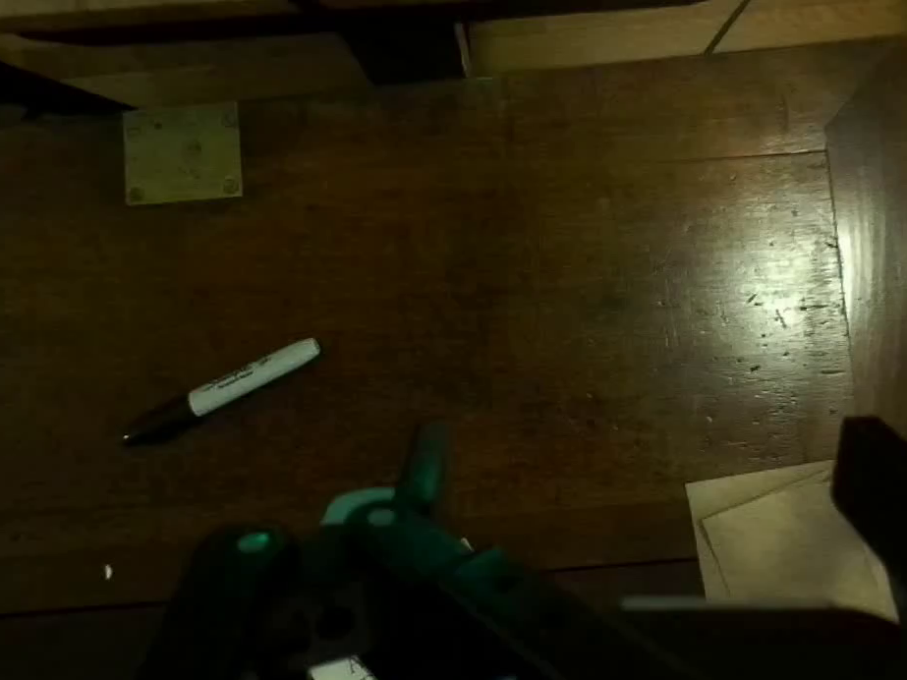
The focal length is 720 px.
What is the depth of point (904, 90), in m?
0.457
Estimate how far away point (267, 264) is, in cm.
46.7
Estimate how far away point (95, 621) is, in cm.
47.3
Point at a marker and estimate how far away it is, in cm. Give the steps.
Location: (178, 414)
Opposite edges: (123, 443), (318, 345)
Size in pixels = √((318 − 123)² + (443 − 345)²) = 218 px
Real size ≈ 14.5 cm
Depth = focal length × real size / size in pixels = 720 × 14.5 / 218 = 47.9 cm
